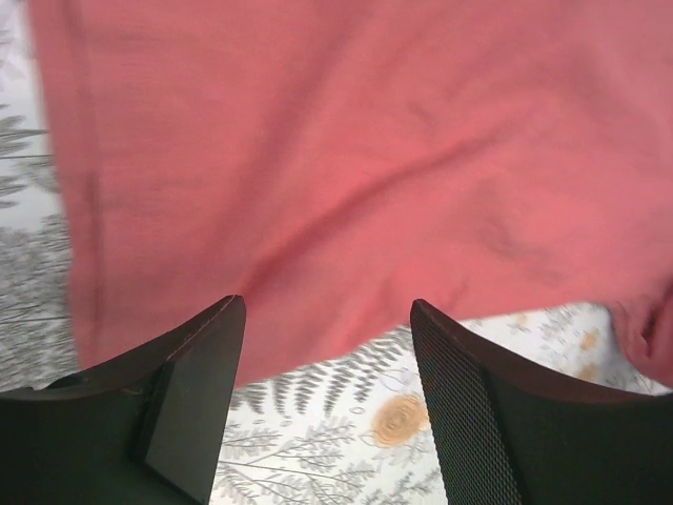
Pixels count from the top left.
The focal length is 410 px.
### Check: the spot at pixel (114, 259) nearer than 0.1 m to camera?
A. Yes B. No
B

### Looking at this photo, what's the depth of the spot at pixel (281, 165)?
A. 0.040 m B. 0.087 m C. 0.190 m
C

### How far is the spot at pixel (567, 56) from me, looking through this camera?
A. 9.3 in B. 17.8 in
A

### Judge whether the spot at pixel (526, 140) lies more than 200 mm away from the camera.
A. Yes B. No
A

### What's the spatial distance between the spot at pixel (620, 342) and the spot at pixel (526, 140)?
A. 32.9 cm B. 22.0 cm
B

